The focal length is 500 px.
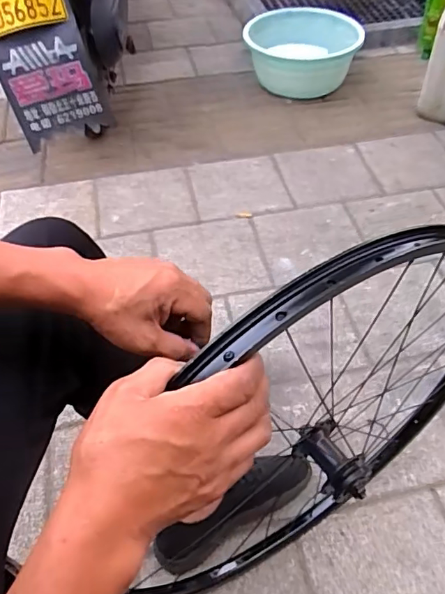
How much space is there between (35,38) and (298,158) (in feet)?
2.228

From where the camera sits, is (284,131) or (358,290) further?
(284,131)

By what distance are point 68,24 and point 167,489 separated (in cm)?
109.3

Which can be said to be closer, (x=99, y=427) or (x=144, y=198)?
(x=99, y=427)

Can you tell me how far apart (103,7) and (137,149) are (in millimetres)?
343

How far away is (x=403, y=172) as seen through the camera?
55.27 inches

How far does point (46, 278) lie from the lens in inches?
16.90

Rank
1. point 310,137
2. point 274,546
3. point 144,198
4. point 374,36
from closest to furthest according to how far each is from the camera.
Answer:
point 274,546 < point 144,198 < point 310,137 < point 374,36

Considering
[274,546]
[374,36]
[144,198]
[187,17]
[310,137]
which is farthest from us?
[187,17]

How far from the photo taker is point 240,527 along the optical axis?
2.489 ft

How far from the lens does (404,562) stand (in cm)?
71.7

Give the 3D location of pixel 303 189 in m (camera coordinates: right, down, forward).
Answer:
(0.217, -0.286, 1.344)

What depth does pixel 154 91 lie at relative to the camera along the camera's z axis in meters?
1.628

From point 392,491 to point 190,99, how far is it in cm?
126.7

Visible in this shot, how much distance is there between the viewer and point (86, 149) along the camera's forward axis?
141.6cm

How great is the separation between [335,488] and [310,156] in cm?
105.7

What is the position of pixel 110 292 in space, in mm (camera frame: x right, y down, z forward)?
(-97, -3, 439)

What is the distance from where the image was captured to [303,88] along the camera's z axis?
151.0cm

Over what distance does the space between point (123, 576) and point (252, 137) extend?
4.276 feet

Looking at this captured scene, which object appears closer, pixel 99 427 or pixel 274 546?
pixel 99 427

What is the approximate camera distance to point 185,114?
4.997ft

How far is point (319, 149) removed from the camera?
1398mm

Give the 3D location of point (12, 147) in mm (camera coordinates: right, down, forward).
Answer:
(-581, -410, 1433)
